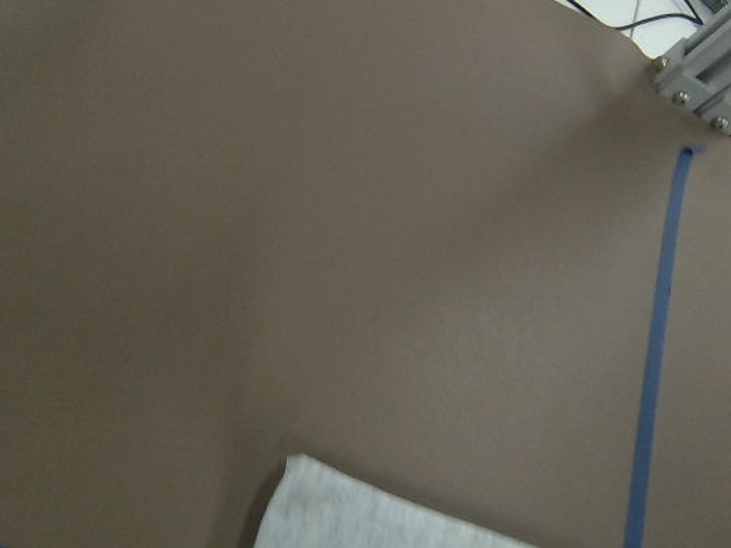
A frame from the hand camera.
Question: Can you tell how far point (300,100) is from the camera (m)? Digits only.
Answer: 0.338

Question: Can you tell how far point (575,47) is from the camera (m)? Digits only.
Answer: 0.426

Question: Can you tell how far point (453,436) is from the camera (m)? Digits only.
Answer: 0.299

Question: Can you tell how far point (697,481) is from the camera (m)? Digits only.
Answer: 0.337

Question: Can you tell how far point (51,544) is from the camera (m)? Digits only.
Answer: 0.232

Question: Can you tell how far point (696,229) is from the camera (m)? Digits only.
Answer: 0.405

